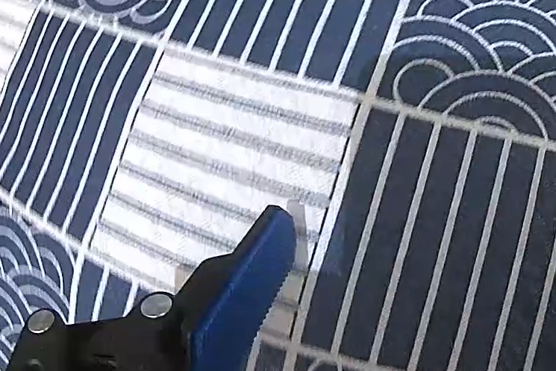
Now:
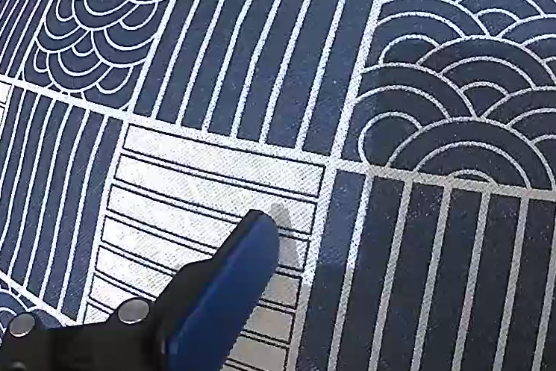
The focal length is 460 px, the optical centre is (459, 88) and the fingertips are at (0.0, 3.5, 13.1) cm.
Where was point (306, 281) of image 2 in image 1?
[332, 209]
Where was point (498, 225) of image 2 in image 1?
[517, 169]
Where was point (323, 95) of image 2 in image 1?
[363, 38]
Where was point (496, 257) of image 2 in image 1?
[513, 200]
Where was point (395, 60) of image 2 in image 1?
[432, 14]
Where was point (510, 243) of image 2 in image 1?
[527, 188]
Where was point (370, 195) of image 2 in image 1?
[401, 133]
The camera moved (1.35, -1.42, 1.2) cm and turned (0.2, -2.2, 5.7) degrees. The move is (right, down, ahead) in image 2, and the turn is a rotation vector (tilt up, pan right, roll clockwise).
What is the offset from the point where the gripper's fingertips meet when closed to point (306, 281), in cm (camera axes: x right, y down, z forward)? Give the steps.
Match in image 1: (332, 209)
Lens distortion: too large to triangulate
Depth by eye ≈ 10.9 cm
Right of the camera ≈ -4.0 cm
Down from the camera ≈ 5.1 cm
Offset = (right, down, depth) - fingertips = (-4.0, 5.1, 10.9) - (0.0, 3.5, 13.1) = (-4.0, 1.6, -2.2) cm
Is that point where the fingertips would close? maybe
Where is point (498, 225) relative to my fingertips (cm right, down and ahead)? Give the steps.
Match in image 1: (517, 169)
Lens distortion: small
With the camera's turn undone = (517, 169) rotated by (-0.2, 2.2, -5.7) degrees = (543, 164)
Shift in y = 164 - 225 = -61 px
Pixels from centre = 164 - 88 = 76 px
Depth = (focal length × move down - pixels from centre × move ahead) / shift = (460 × (-1.42) - 76 × 1.2) / (-61) = (-653.2 - 91.2) / (-61) = -744.4 / (-61) = 12.2 cm
Right of the camera = (x - centre x) × depth / focal length = (498 - 459) × 12.2 / 460 = 1.0 cm
Down from the camera = (y - centre y) × depth / focal length = (225 - 88) × 12.2 / 460 = 3.6 cm
Offset = (right, down, depth) - fingertips = (1.0, 3.6, 12.2) - (0.0, 3.5, 13.1) = (1.0, 0.1, -0.9) cm
Is that point where the fingertips would close? yes
